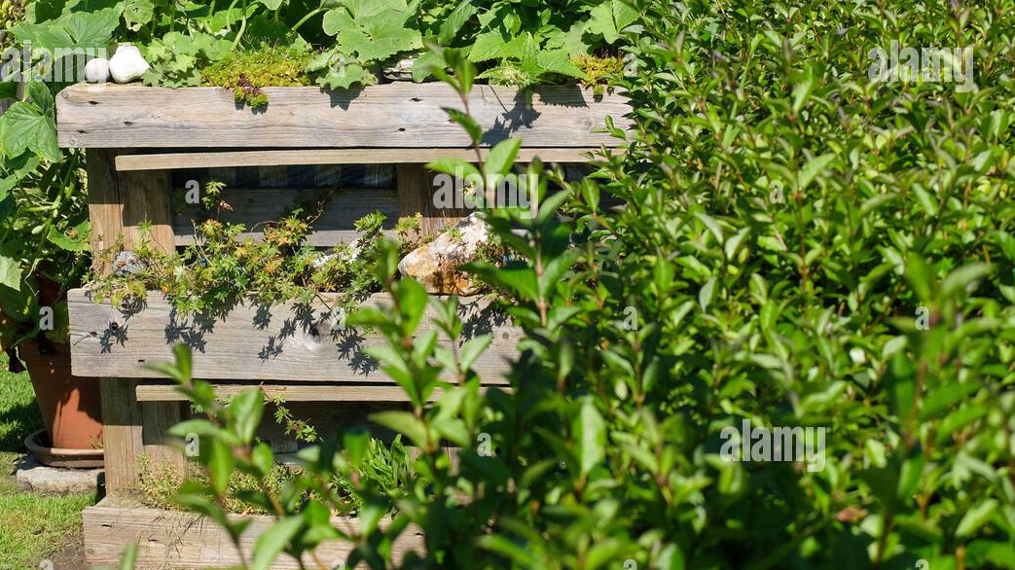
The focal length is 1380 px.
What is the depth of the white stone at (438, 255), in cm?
423.8
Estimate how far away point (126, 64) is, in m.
4.367
